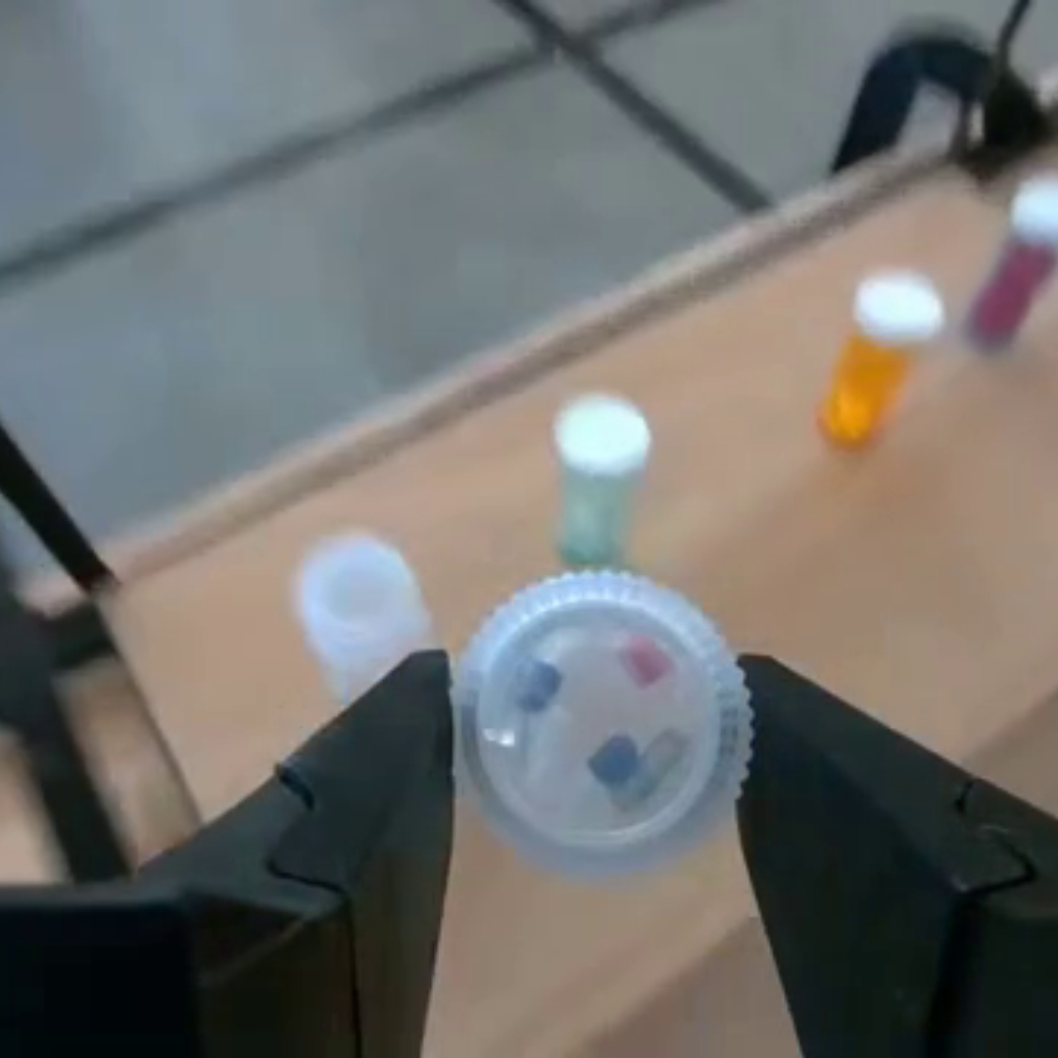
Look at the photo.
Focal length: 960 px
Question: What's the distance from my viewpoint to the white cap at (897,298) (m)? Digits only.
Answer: 0.303

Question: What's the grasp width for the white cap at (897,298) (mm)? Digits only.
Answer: 27

